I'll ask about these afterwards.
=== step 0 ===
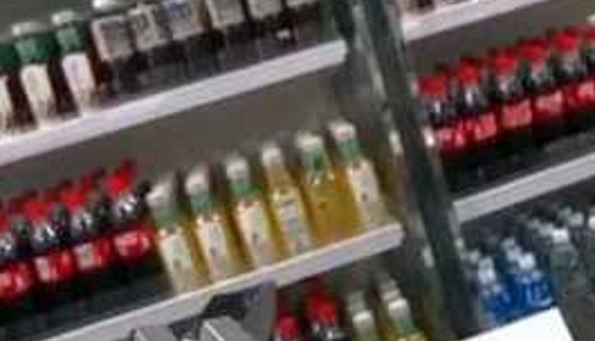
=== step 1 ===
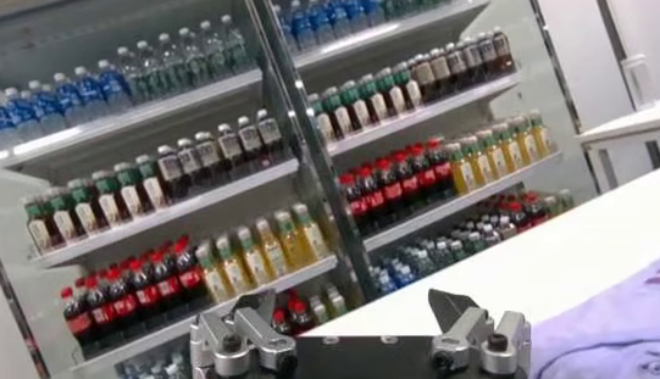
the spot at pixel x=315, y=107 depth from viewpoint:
4.8 ft
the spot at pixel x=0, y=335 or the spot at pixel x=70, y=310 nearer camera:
The spot at pixel x=70, y=310
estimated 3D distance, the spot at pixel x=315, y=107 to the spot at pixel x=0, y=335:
5.6 ft
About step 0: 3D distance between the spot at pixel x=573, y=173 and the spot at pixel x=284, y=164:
1.8 ft
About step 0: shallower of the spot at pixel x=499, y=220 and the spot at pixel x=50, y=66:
The spot at pixel x=50, y=66
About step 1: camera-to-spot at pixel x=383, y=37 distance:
5.1 ft
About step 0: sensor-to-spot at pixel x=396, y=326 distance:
4.6 ft
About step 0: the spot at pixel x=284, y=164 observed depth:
4.6 ft
